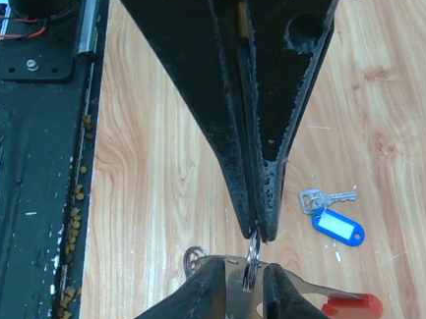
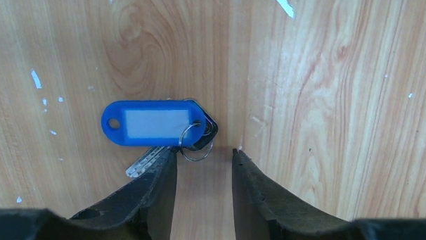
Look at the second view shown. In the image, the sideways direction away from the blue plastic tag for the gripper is right.
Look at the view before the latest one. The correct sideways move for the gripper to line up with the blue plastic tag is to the right.
